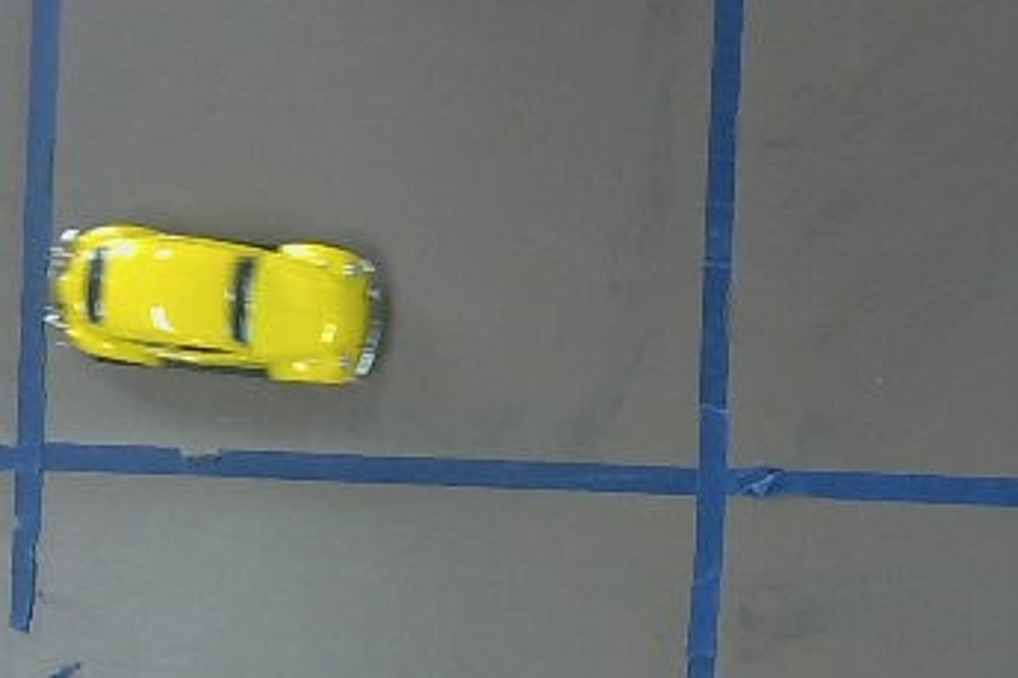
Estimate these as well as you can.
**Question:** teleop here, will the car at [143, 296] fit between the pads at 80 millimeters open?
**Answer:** Yes

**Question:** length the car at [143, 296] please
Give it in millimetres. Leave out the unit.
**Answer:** 115

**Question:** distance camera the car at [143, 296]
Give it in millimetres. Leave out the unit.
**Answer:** 457

